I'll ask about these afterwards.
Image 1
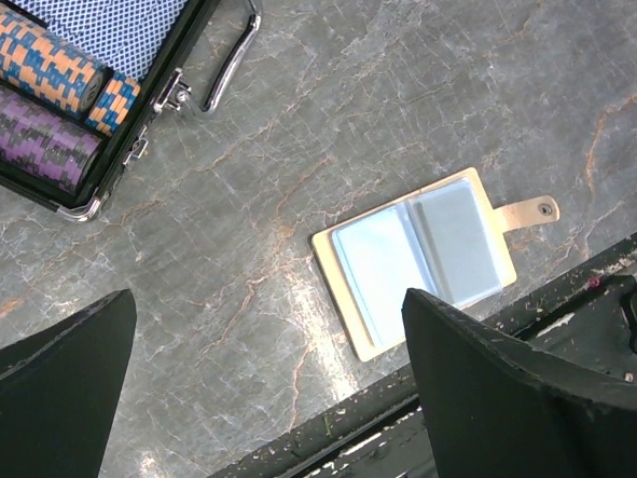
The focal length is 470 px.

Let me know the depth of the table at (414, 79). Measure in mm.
393 mm
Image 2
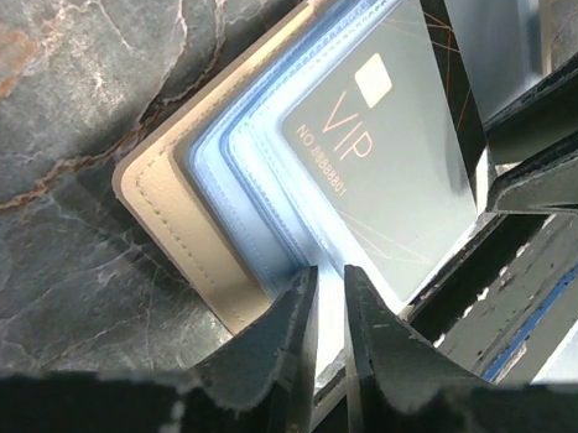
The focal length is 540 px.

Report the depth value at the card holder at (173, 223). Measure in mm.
116 mm
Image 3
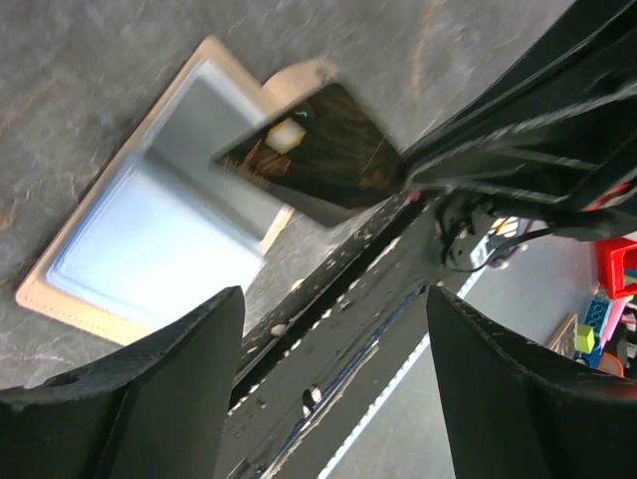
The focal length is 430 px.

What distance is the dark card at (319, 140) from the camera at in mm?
148 mm
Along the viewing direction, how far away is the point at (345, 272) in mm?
342 mm
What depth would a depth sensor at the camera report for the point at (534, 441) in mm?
65 mm
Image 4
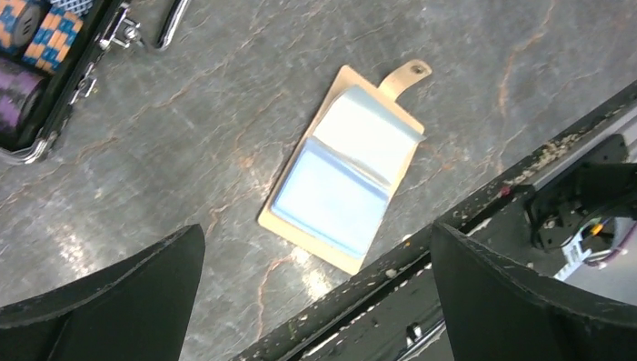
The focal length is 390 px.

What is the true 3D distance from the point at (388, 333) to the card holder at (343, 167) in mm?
165 mm
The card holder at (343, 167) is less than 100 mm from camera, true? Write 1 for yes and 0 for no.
0
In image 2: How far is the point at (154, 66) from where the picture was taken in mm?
108 mm
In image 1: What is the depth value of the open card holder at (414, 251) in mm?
375 mm
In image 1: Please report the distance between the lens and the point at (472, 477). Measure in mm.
101 mm
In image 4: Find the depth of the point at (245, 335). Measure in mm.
316 mm
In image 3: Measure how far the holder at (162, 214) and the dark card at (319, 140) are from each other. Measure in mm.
113 mm
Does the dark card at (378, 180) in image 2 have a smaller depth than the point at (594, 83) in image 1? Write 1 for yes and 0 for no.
1
